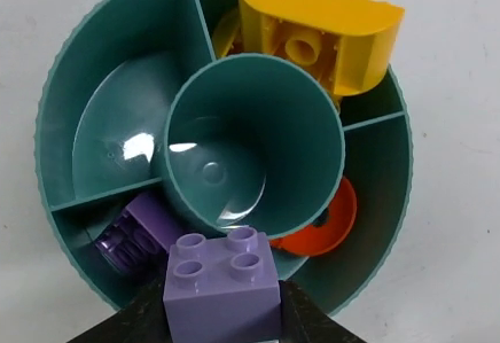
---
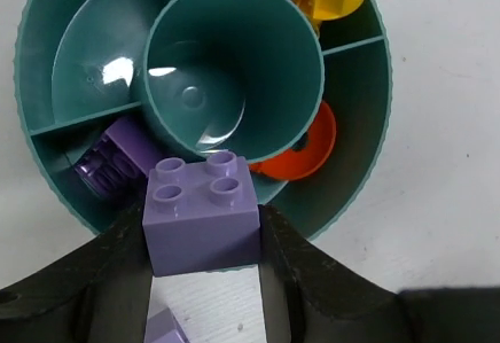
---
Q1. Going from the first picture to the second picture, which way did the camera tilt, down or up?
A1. down

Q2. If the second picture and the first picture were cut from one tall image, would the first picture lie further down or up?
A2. up

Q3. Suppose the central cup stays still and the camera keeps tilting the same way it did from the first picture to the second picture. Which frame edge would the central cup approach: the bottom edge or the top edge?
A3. the top edge

